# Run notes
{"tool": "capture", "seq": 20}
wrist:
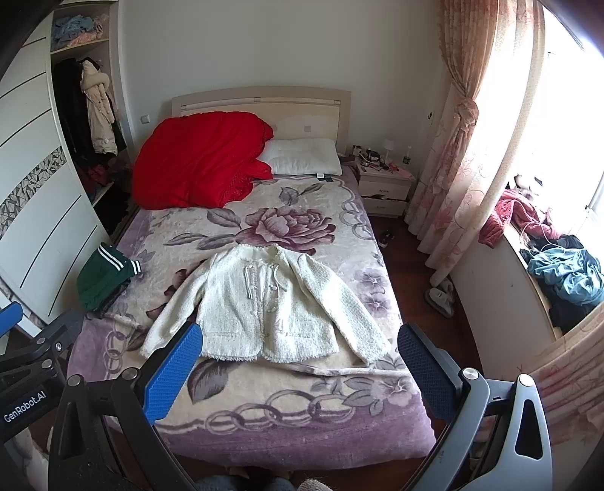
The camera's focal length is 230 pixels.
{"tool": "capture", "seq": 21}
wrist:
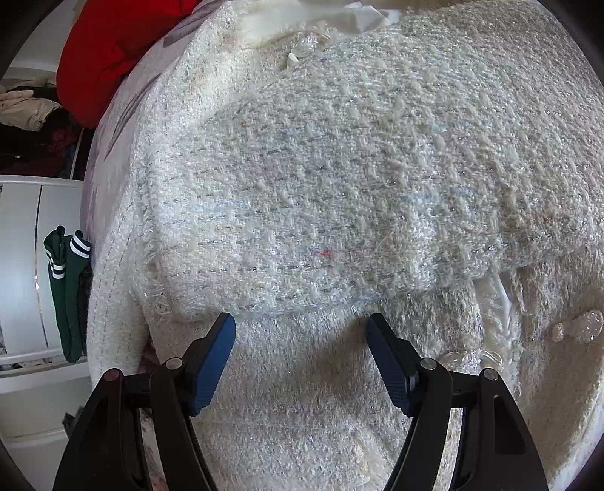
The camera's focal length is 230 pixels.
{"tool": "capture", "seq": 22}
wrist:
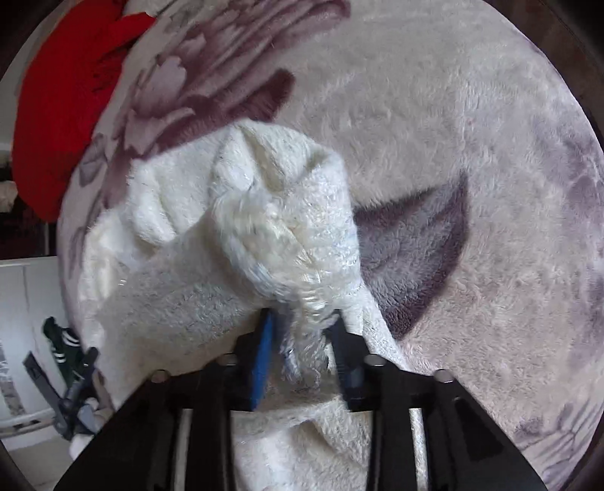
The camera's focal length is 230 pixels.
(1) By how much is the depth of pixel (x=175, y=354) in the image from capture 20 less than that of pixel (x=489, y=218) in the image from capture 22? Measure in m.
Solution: 0.034 meters
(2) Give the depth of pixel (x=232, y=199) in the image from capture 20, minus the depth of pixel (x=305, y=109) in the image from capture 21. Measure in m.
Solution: 0.955 meters
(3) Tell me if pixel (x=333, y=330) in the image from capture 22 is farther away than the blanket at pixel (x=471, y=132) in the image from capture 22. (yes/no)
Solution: No
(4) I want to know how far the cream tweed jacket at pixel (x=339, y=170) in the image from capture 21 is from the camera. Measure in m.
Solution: 0.240 meters
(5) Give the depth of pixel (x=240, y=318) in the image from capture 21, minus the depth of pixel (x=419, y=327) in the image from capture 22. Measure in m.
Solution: 0.160 meters
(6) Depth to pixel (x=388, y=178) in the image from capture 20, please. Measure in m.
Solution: 1.457 meters
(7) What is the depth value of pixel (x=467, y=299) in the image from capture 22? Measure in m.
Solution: 0.132 meters
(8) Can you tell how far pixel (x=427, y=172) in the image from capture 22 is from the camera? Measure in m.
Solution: 0.142 meters
